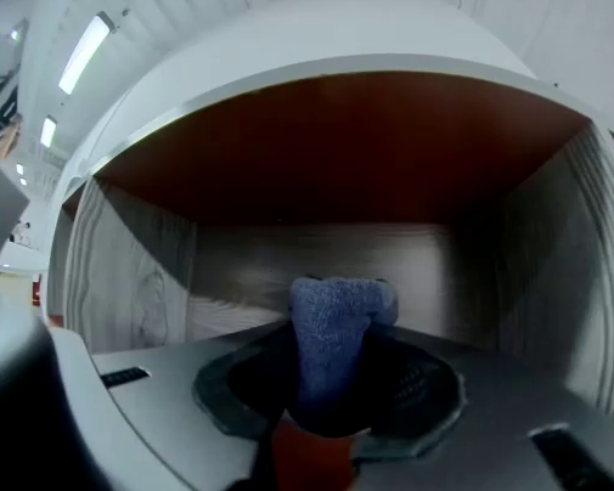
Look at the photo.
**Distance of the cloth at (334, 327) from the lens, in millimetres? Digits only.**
75

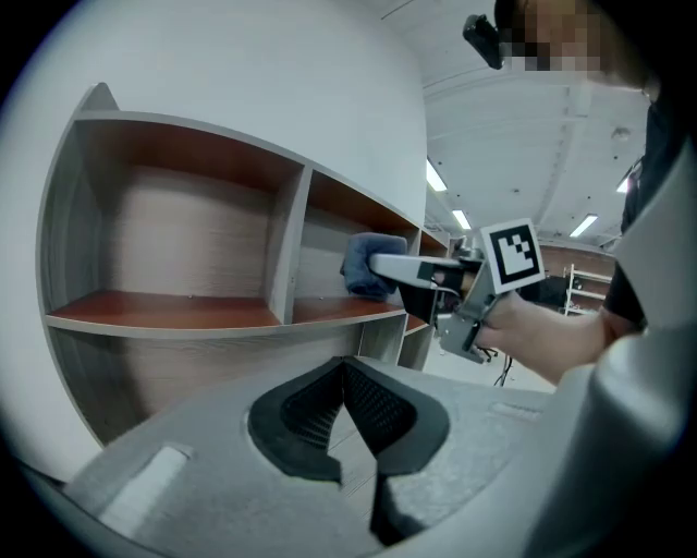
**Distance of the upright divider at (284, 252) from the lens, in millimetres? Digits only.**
206

